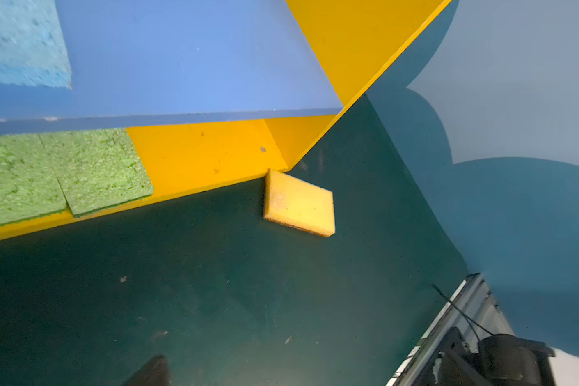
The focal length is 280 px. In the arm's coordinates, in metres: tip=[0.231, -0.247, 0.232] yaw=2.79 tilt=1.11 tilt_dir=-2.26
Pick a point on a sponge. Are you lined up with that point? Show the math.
Sponge: at (299, 204)
Going straight down, the gripper lands at: (165, 383)
Gap right in the picture ≈ 0.131 m
Gap up in the picture ≈ 0.207 m
Picture right, in the arm's axes = (cos(yaw), sin(yaw)) = (cos(2.79), sin(2.79)) = (-0.939, 0.344)
Picture up, in the arm's axes = (-sin(yaw), cos(yaw)) = (-0.344, -0.939)
Move = gap right * picture right + gap up * picture up = 0.131 * (-0.939, 0.344) + 0.207 * (-0.344, -0.939) = (-0.194, -0.149) m
Target = tip + move = (0.231, -0.247) + (-0.194, -0.149) = (0.037, -0.396) m
Length of the move = sqrt((-0.194)^2 + (-0.149)^2) = 0.245 m
Lined up (within 0.02 m)? 0.245 >= 0.02, so no
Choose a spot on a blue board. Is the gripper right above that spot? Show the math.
Blue board: at (187, 43)
Going straight down, the gripper lands at: (165, 383)
Gap right in the picture ≈ -0.064 m, after correcting for the viewing angle (in raw pixels, the point is right of the landing spot)
Gap up in the picture ≈ 0.227 m
Picture right, in the arm's axes = (cos(yaw), sin(yaw)) = (cos(2.79), sin(2.79)) = (-0.939, 0.344)
Picture up, in the arm's axes = (-sin(yaw), cos(yaw)) = (-0.344, -0.939)
Move = gap right * picture right + gap up * picture up = -0.064 * (-0.939, 0.344) + 0.227 * (-0.344, -0.939) = (-0.018, -0.235) m
Target = tip + move = (0.231, -0.247) + (-0.018, -0.235) = (0.213, -0.482) m
Length of the move = sqrt((-0.018)^2 + (-0.235)^2) = 0.236 m
Lined up (within 0.02 m)? 0.236 >= 0.02, so no
